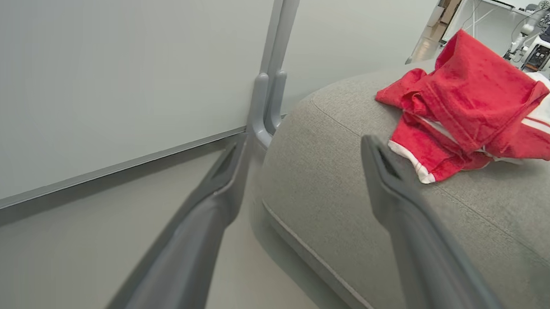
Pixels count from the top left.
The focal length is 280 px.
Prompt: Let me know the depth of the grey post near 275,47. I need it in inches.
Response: Estimated at 25.9 inches.

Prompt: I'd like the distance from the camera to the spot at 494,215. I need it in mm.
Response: 292 millimeters.

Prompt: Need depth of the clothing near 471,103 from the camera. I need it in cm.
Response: About 29.8 centimeters from the camera.

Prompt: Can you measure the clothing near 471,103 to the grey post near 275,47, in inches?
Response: Estimated: 18.6 inches.

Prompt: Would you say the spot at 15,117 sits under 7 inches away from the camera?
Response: Nope.

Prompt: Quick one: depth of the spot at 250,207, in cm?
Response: Approximately 64.0 centimeters.

